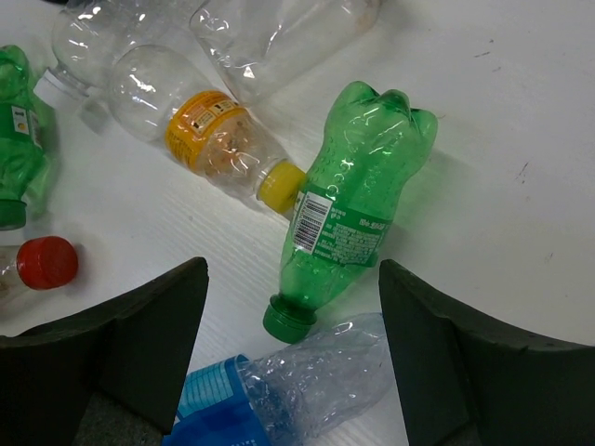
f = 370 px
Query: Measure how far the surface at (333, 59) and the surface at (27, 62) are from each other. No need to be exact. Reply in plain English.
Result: A string stretched from the surface at (333, 59) to the surface at (27, 62) would measure 0.27m.
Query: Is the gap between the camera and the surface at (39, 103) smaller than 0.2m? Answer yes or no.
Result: no
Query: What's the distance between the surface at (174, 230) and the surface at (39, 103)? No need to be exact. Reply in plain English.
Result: The straight-line distance between the surface at (174, 230) and the surface at (39, 103) is 0.19m.
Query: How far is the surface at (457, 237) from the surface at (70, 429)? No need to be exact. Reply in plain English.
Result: The actual distance between the surface at (457, 237) and the surface at (70, 429) is close to 0.22m.
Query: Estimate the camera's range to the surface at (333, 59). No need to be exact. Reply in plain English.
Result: Measured from the camera, the surface at (333, 59) is 0.27m away.
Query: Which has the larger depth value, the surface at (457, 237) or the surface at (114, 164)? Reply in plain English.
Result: Comparing how far the surface at (457, 237) and the surface at (114, 164) are from the camera, the farther is the surface at (114, 164).
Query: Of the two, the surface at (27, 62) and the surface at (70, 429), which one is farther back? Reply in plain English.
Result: Comparing the surface at (70, 429) and the surface at (27, 62), the more distant object is the surface at (27, 62).
